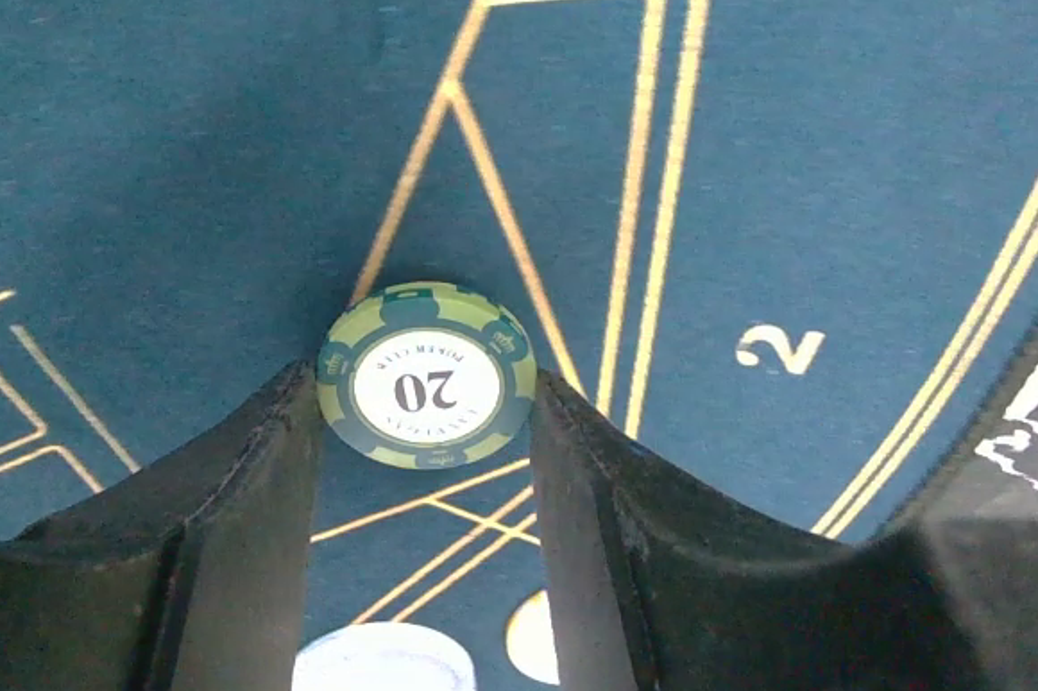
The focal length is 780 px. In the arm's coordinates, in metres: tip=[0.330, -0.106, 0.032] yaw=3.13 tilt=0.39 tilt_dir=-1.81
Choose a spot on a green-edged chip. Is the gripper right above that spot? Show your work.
Green-edged chip: pixel (426, 358)
Where the gripper would land: (424, 382)
Offset right in the picture ≈ 0.000 m
Offset up in the picture ≈ 0.012 m
Picture right, in the arm's axes = (cos(yaw), sin(yaw)) = (cos(3.13), sin(3.13)) = (-1.000, 0.012)
Picture up, in the arm's axes = (-sin(yaw), cos(yaw)) = (-0.012, -1.000)
Move = offset right × picture right + offset up × picture up = 0.000 × (-1.000, 0.012) + 0.012 × (-0.012, -1.000) = (0.000, -0.012) m
Goal = tip + move = (0.330, -0.106) + (0.000, -0.012) = (0.330, -0.118) m
Distance to move = √(0.000² + (-0.012)²) = 0.012 m
Lined up (within 0.02 m)? 0.012 < 0.02, so yes
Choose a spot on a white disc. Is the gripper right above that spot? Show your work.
White disc: pixel (380, 666)
Where the gripper would land: (424, 382)
Offset right in the picture ≈ -0.012 m
Offset up in the picture ≈ -0.095 m
Picture right, in the arm's axes = (cos(yaw), sin(yaw)) = (cos(3.13), sin(3.13)) = (-1.000, 0.012)
Picture up, in the arm's axes = (-sin(yaw), cos(yaw)) = (-0.012, -1.000)
Move = offset right × picture right + offset up × picture up = -0.012 × (-1.000, 0.012) + (-0.095) × (-0.012, -1.000) = (0.013, 0.095) m
Goal = tip + move = (0.330, -0.106) + (0.013, 0.095) = (0.343, -0.011) m
Distance to move = √(0.013² + 0.095²) = 0.096 m
Lined up (within 0.02 m)? 0.096 ≥ 0.02, so no
